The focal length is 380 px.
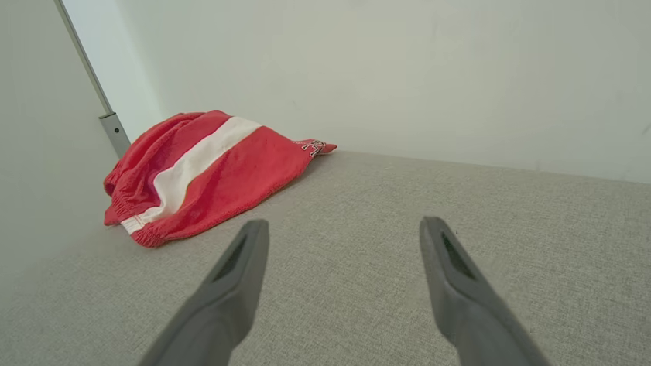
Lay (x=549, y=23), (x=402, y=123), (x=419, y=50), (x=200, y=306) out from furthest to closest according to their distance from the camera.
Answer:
(x=402, y=123)
(x=419, y=50)
(x=549, y=23)
(x=200, y=306)

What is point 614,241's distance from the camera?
0.229 meters

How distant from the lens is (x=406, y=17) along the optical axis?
570 millimetres

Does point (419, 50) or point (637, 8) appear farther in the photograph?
point (419, 50)

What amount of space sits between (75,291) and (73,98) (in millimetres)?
799

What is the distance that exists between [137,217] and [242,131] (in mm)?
152

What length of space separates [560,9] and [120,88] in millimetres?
1046

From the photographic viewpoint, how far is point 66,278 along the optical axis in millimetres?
400

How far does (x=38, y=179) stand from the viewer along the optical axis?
0.952m

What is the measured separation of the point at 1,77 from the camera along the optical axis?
89.2cm

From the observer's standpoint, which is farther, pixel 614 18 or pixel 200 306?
pixel 614 18

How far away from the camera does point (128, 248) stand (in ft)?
1.351

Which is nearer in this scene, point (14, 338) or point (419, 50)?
point (14, 338)

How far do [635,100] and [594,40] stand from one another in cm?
8.5

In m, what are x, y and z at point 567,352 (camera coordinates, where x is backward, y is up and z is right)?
(-0.169, -0.082, 0.118)

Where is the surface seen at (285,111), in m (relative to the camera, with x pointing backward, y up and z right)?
(-0.820, 0.146, -0.082)

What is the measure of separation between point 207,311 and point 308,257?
0.223 metres

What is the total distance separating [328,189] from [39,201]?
878 millimetres

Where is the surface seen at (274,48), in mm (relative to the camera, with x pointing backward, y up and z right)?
(-768, 256, -96)

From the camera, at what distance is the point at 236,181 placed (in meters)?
0.423

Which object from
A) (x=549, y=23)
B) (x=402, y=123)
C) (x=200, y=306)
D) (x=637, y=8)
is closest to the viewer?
(x=200, y=306)

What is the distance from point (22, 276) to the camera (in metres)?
0.446

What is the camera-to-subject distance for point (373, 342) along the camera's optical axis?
20.9cm
